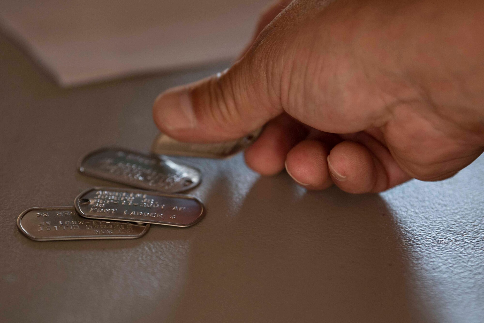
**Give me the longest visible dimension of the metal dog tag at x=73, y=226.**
about 5.0cm

